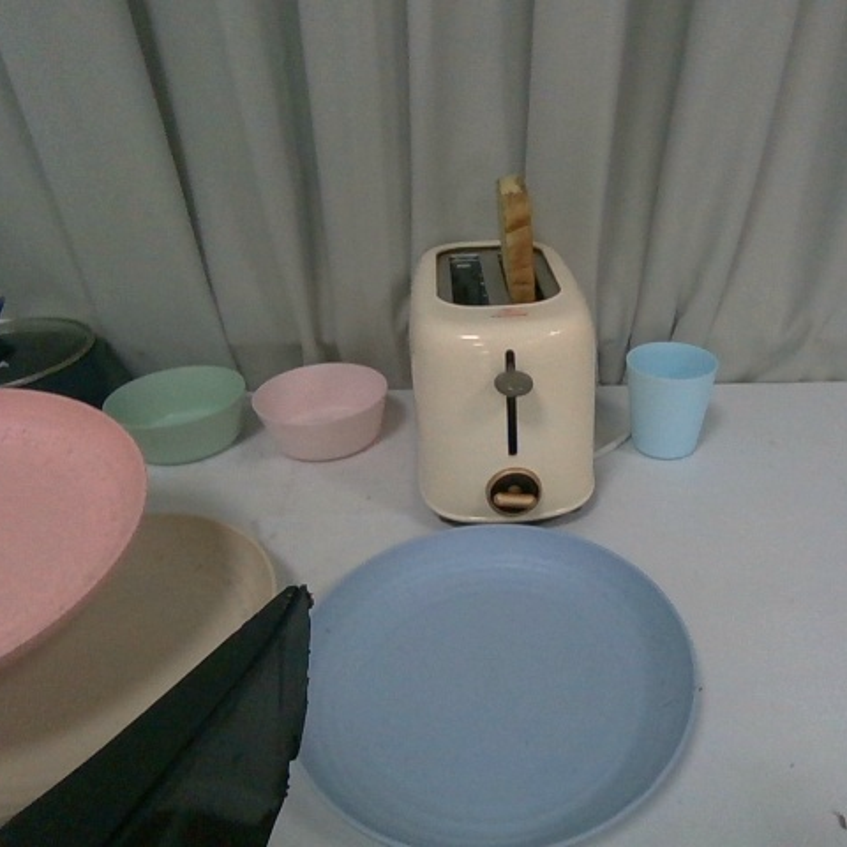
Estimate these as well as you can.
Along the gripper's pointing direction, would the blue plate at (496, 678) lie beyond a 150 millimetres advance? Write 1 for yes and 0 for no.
1

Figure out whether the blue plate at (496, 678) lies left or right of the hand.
left

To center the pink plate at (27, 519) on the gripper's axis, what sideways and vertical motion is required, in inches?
11.3 inches left and 6.8 inches down

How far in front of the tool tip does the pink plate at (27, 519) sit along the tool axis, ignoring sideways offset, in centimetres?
24.3 centimetres

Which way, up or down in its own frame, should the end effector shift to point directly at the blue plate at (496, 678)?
down

